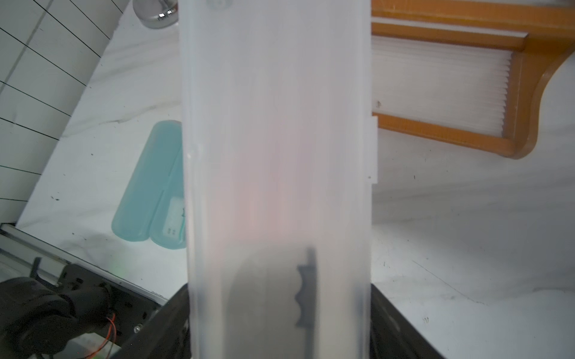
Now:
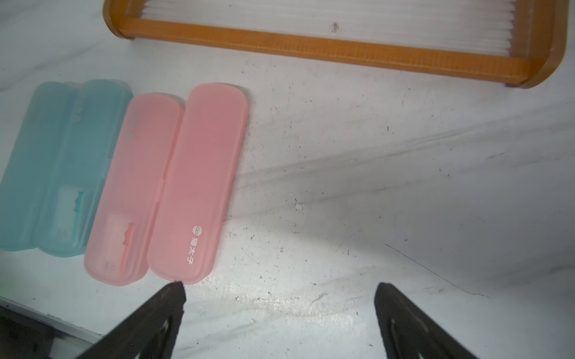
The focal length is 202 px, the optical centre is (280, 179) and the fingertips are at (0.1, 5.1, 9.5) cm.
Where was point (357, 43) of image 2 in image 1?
[394, 117]
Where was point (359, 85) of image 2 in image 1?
[394, 145]
